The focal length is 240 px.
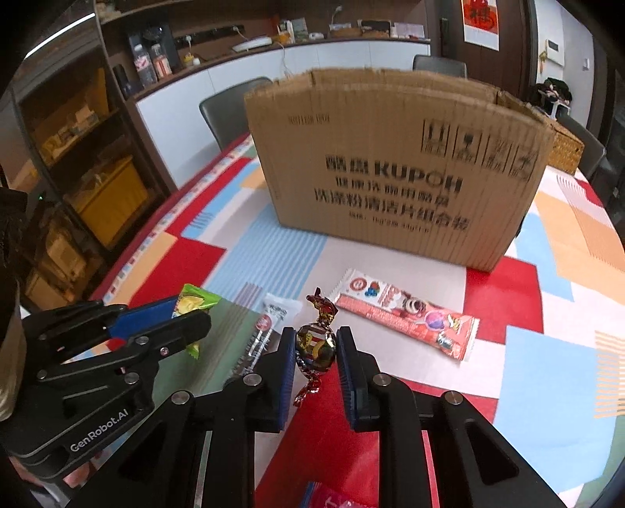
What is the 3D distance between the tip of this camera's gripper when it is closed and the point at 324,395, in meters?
0.063

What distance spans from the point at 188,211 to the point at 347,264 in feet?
0.858

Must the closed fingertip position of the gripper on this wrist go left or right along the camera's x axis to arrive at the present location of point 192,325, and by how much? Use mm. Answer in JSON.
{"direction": "left", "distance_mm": 69}

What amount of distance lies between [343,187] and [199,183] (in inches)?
12.30

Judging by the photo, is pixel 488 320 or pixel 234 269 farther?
pixel 234 269

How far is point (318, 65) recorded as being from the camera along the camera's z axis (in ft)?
4.585

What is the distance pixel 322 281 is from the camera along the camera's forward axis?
219mm

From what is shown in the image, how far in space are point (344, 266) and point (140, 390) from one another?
19.1cm

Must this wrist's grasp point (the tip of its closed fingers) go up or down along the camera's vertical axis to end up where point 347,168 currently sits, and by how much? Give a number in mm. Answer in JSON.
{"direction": "up", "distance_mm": 113}

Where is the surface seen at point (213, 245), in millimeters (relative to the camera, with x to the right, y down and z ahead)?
(-124, -29, 272)

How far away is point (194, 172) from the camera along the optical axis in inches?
35.78

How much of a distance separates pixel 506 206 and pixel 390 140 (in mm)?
97

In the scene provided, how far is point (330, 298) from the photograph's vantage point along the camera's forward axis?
0.205 metres

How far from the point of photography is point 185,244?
28.4 centimetres

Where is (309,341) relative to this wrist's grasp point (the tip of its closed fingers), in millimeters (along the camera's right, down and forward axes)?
(-4, -4, -23)

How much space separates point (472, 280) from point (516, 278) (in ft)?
0.190

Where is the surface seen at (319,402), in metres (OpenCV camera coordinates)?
(0.003, 0.096, 0.156)

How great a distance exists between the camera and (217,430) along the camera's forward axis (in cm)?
5.0

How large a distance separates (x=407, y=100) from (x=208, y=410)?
0.175 meters

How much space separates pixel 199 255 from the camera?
0.266 meters

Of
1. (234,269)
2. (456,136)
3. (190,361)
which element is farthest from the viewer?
(234,269)

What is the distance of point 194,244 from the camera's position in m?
0.280

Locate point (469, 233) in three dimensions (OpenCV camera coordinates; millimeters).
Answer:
(125, -29, 166)

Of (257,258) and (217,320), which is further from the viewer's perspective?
(257,258)

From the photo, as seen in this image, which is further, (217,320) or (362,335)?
(217,320)

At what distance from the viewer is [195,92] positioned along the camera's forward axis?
0.727 metres

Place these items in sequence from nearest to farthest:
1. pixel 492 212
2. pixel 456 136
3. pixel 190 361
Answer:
1. pixel 456 136
2. pixel 492 212
3. pixel 190 361
